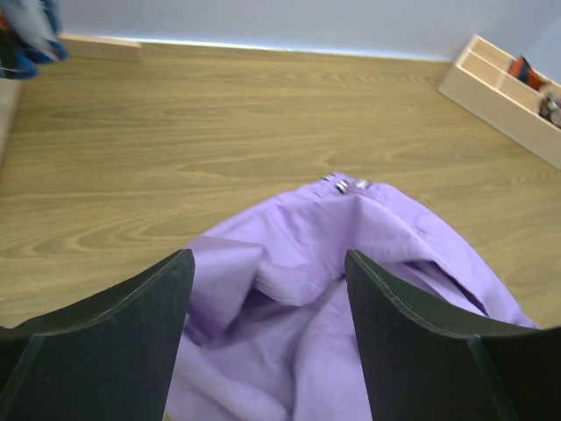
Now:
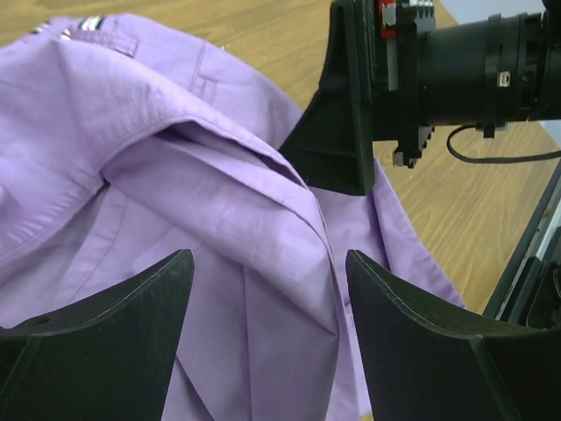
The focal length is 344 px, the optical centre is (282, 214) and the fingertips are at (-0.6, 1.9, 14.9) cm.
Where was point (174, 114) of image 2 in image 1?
[424, 254]
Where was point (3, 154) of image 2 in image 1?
[300, 242]
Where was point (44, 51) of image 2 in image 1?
[350, 200]
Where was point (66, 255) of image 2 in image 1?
[312, 312]
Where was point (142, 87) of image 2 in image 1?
[405, 234]
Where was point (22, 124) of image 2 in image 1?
[317, 231]
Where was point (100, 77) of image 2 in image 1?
[380, 221]
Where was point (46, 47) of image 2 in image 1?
[352, 198]
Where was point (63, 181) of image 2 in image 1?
[321, 267]
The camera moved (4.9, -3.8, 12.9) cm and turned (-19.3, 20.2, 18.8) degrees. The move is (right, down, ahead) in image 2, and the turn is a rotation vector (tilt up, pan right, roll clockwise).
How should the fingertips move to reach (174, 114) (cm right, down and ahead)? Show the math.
In image 1: (424, 254)
Lens distortion: small
Corrected for the turn = (424, 254) rotated by (19.3, -20.2, -18.8) degrees = (285, 112)
Shift in x = 285 - 174 = 111 px
Pixels from centre = 285 - 282 = 3 px
Depth = (focal length * move right - pixels from centre * move ahead) / shift = (344 * 4.9 - 3 * 12.9) / 111 = (1685.6 - 38.7) / 111 = 1646.9 / 111 = 14.8 cm
Right of the camera = (x - centre x) * depth / focal length = (174 - 282) * 14.8 / 344 = -4.6 cm
Down from the camera = (y - centre y) * depth / focal length = (114 - 214) * 14.8 / 344 = -4.3 cm
Offset = (right, down, depth) - fingertips = (-4.6, -4.3, 14.8) - (-0.6, 1.9, 14.9) = (-4.0, -6.2, -0.1) cm
Between the fingers? no
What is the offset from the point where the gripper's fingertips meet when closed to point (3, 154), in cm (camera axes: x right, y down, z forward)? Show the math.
In image 1: (300, 242)
Lens distortion: small
Corrected for the turn = (300, 242) rotated by (19.3, -20.2, -18.8) degrees = (164, 137)
Shift in x = 164 - 3 = 161 px
Pixels from centre = 164 - 282 = -118 px
Depth = (focal length * move right - pixels from centre * move ahead) / shift = (344 * 4.9 - (-118) * 12.9) / 161 = (1685.6 - (-1522.2)) / 161 = 3207.8 / 161 = 19.9 cm
Right of the camera ~ -16.4 cm
Down from the camera ~ -3.5 cm
Offset = (right, down, depth) - fingertips = (-16.4, -3.5, 19.9) - (-0.6, 1.9, 14.9) = (-15.8, -5.4, 5.0) cm
Between the fingers? no
